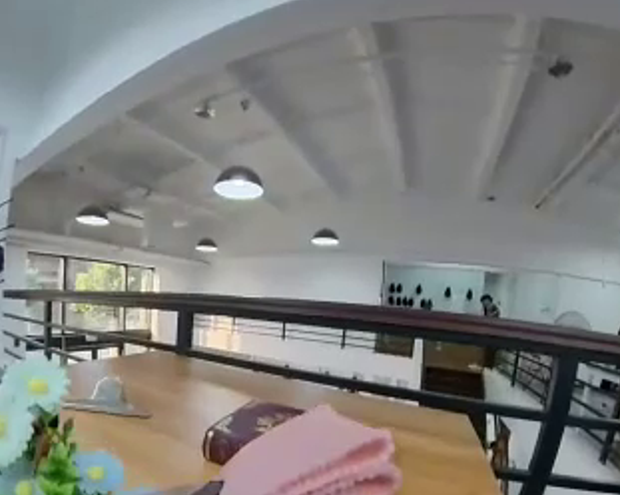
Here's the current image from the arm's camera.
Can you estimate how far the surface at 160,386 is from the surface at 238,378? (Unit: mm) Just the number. 222
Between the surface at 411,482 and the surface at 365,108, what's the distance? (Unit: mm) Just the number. 4283
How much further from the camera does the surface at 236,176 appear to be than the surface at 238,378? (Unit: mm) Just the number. 2211
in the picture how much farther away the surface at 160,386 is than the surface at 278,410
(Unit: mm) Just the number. 149
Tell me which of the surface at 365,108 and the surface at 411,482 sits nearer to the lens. surface at 411,482
